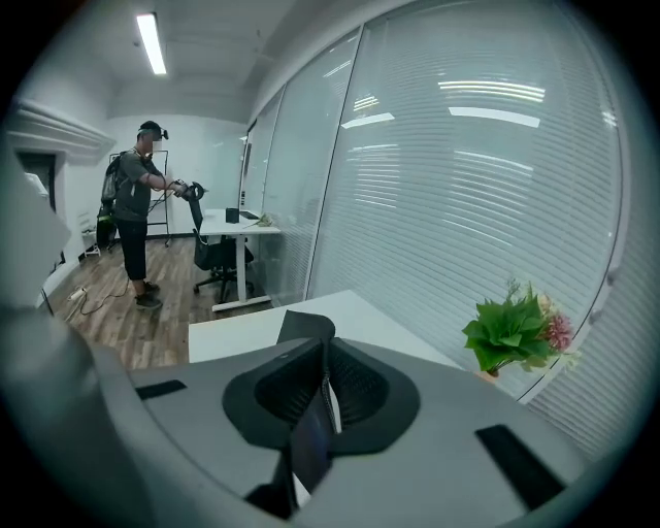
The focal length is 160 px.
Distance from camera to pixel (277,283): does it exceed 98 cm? Yes
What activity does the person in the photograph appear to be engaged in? The person appears to be handling or moving a black office chair with hand-held equipment.
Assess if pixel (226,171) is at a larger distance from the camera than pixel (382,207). Yes
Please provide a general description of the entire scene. The photograph shows a bright indoor room with a wood-patterned floor, white tables and a wall of glass panels with blinds. A person wearing a cap, a backpack and dark clothing stands on the left side, near a black office chair. Green leaves and a pink flower are visible on the right, and part of a grey and black device fills the foreground.
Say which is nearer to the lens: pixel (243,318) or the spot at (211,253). Pixel (243,318)
